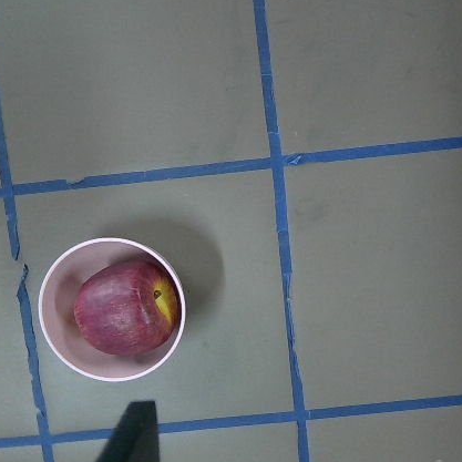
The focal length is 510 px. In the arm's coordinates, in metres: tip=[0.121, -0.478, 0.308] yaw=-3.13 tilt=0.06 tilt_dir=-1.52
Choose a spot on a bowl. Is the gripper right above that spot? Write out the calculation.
Bowl: pixel (96, 254)
Spot straight below the gripper: (289, 274)
Error right in the image ≈ -0.170 m
Error up in the image ≈ 0.024 m
Image right, in the arm's axes = (cos(yaw), sin(yaw)) = (cos(-3.13), sin(-3.13)) = (-1.000, -0.012)
Image up, in the arm's axes = (-sin(yaw), cos(yaw)) = (0.012, -1.000)
Move = error right × image right + error up × image up = -0.170 × (-1.000, -0.012) + 0.024 × (0.012, -1.000) = (0.170, -0.022) m
New position = tip + move = (0.121, -0.478) + (0.170, -0.022) = (0.291, -0.500) m
Distance to move = √(0.170² + (-0.022)²) = 0.171 m
Lined up (within 0.02 m)? 0.171 ≥ 0.02, so no
